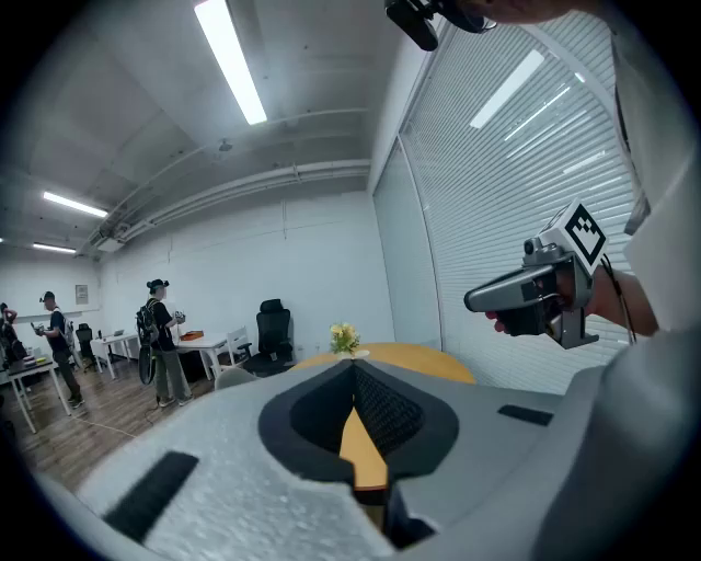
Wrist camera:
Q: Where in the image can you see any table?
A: <432, 356>
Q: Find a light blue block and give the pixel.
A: I don't see a light blue block.
